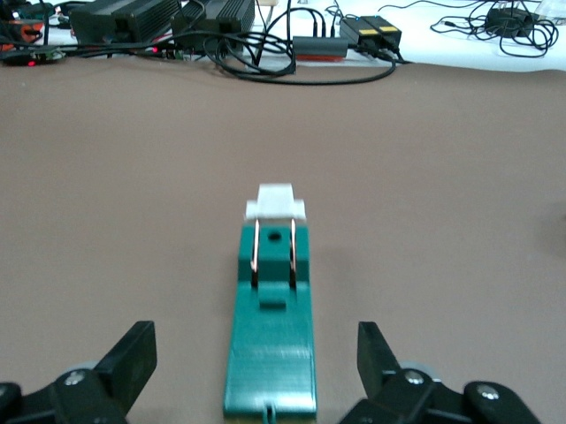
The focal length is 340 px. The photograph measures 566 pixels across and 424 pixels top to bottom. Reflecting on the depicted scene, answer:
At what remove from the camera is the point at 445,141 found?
38.1 centimetres

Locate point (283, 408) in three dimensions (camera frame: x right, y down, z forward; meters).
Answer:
(-0.001, 0.086, 0.152)

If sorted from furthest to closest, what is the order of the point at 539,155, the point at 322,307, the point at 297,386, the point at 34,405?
the point at 539,155 → the point at 322,307 → the point at 297,386 → the point at 34,405

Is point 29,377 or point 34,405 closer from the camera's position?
point 34,405

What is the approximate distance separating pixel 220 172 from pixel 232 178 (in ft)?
0.05

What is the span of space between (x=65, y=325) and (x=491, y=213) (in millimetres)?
332

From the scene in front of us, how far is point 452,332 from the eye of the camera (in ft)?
0.69

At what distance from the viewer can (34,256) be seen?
251 mm

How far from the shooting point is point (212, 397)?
7.16 inches

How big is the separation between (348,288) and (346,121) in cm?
24.4

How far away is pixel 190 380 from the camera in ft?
0.62

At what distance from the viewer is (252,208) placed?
0.22m

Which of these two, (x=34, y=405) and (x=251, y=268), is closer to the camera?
(x=34, y=405)

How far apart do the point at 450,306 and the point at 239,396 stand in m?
0.15

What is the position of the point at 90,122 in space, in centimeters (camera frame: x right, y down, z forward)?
(-23.1, -11.1, 40.3)

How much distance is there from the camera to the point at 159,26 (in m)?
0.64

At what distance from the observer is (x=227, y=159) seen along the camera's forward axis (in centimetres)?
34.8

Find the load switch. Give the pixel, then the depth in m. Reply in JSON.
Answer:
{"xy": [273, 326], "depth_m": 0.181}
